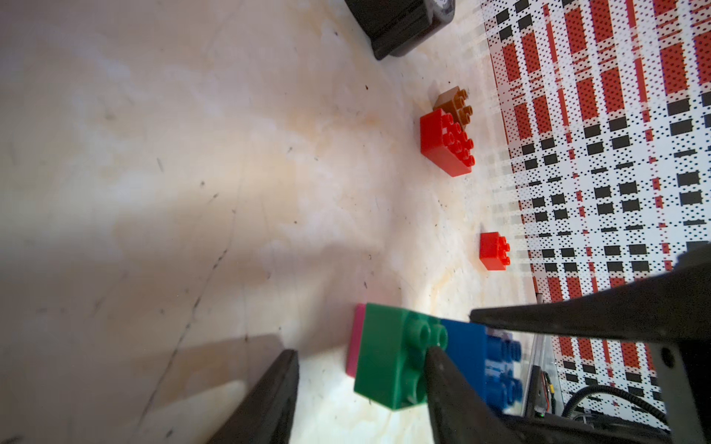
Pushing a blind up over this picture from the bottom, which disappears first: the red block located at (445,142) or the green block located at (401,332)?
The green block
If the camera faces along -z, as in OpenGL, which would have the larger z coordinate, the green block located at (401,332) or the red block located at (445,142)?
The green block
Would the lens need a longer focus distance for the green block located at (401,332) than for the red block located at (445,142)?
No
